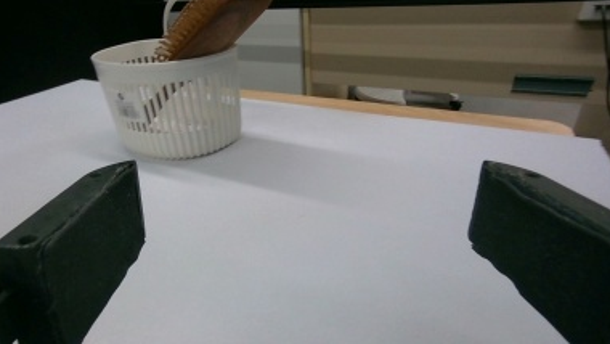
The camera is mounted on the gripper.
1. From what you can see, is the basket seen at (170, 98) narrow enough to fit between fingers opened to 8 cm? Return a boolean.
false
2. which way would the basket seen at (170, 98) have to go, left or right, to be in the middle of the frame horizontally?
right
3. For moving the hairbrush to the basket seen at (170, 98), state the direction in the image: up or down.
down
